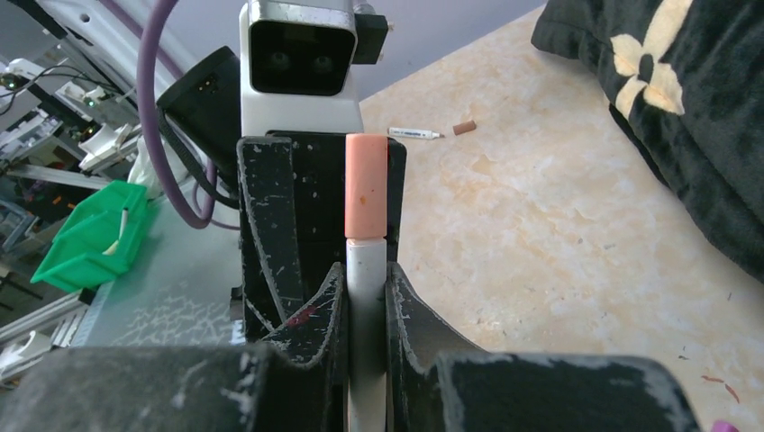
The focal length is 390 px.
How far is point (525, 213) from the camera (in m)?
0.422
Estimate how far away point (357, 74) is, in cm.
77.3
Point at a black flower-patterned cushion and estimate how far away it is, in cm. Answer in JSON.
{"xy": [672, 51], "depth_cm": 30.3}
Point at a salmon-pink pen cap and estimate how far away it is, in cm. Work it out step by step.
Pixel: (364, 146)
Edges: (366, 134), (366, 238)
Span in pixels = 238 - 134 = 104 px
True span: about 3.0 cm
Distance from the camera = focal length * true span / span in pixels = 390 * 3.0 / 104 = 11.2 cm
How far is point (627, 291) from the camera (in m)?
0.326
